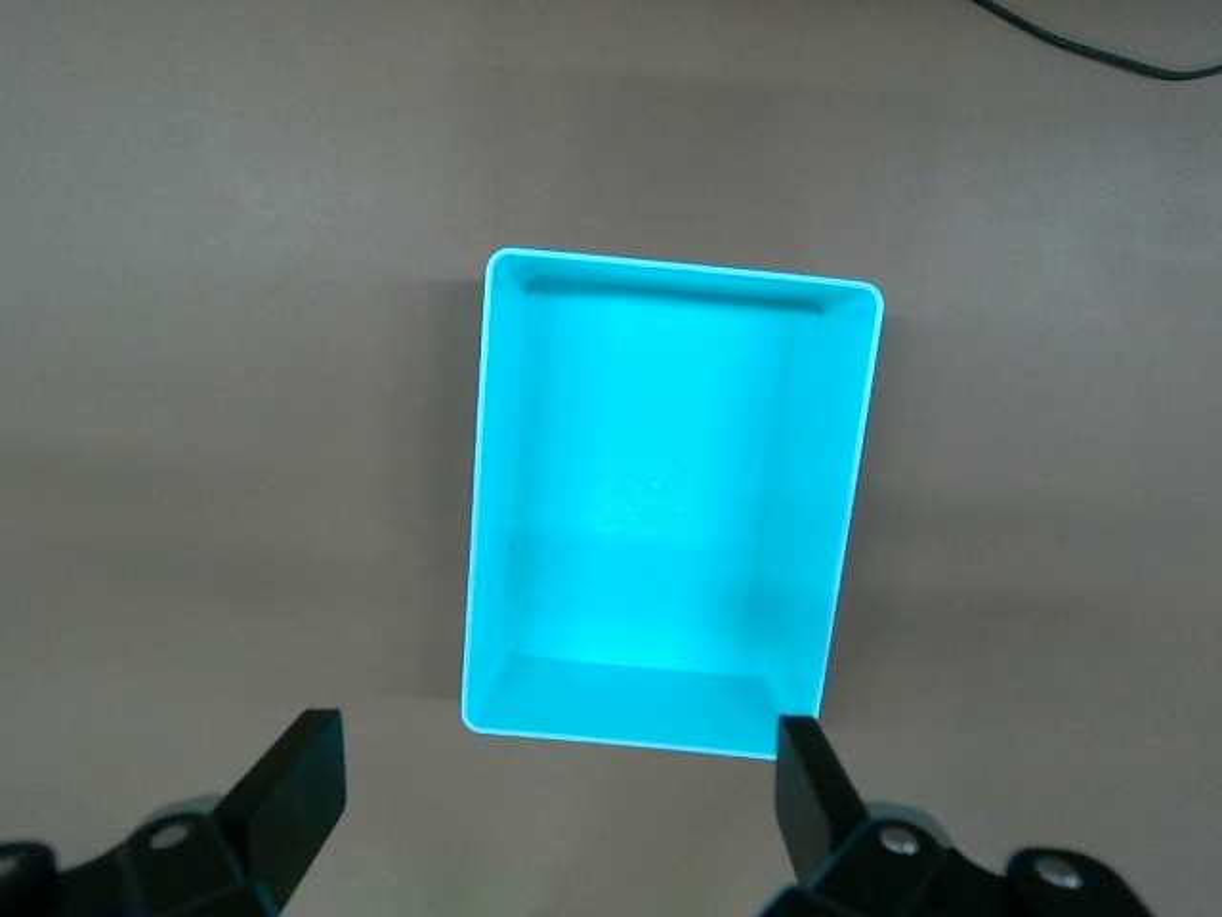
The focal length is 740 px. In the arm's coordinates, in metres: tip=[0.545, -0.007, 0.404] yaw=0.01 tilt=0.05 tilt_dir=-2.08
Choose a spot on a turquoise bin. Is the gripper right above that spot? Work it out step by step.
Turquoise bin: at (673, 409)
Spot straight below the gripper: (610, 454)
Offset right in the image ≈ 0.047 m
Offset up in the image ≈ 0.034 m
Image right, in the arm's axes = (cos(yaw), sin(yaw)) = (cos(0.01), sin(0.01)) = (1.000, 0.010)
Image up, in the arm's axes = (-sin(yaw), cos(yaw)) = (-0.010, 1.000)
Move = offset right * image right + offset up * image up = 0.047 * (1.000, 0.010) + 0.034 * (-0.010, 1.000) = (0.047, 0.034) m
New position = tip + move = (0.545, -0.007) + (0.047, 0.034) = (0.592, 0.027) m
Distance to move = sqrt(0.047^2 + 0.034^2) = 0.058 m
Lined up (within 0.02 m)? 0.058 >= 0.02, so no
